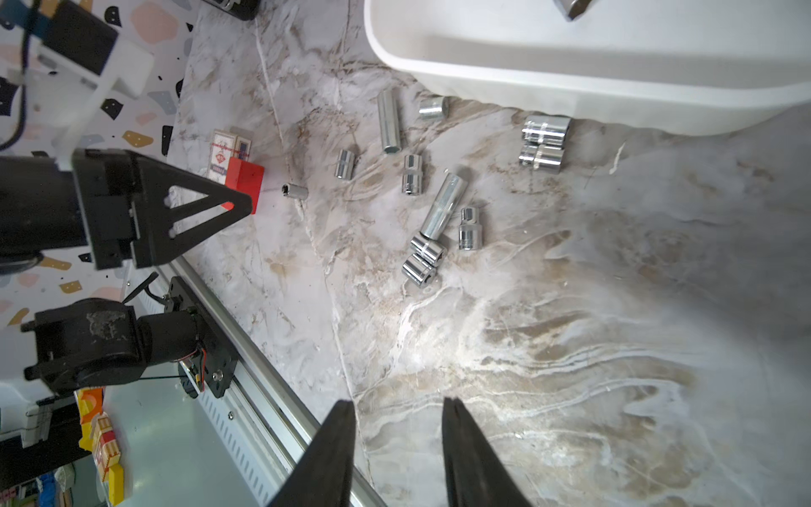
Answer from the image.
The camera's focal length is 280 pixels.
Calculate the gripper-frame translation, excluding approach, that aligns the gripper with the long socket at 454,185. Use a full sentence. Lining up the fingers on the long socket at 454,185 means moving them 3.9 cm right and 3.4 cm up.
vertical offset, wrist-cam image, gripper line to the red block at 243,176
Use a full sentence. Seen from the wrist camera, the red block at 243,176 sits off the gripper axis vertically, at 1.1 cm up.
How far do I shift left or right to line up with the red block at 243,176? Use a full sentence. The lateral offset of the red block at 243,176 from the gripper fingertips is 19.0 cm left.
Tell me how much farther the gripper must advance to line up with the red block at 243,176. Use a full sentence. Depth-wise, along the approach, the red block at 243,176 lies in front of the fingers by 27.8 cm.
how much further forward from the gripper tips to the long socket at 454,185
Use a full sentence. In the pointing direction, the distance still to close between the jaws and the long socket at 454,185 is 14.9 cm.
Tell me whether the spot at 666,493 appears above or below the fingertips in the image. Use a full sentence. The spot at 666,493 appears below the fingertips in the image.
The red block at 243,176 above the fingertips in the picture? Yes.
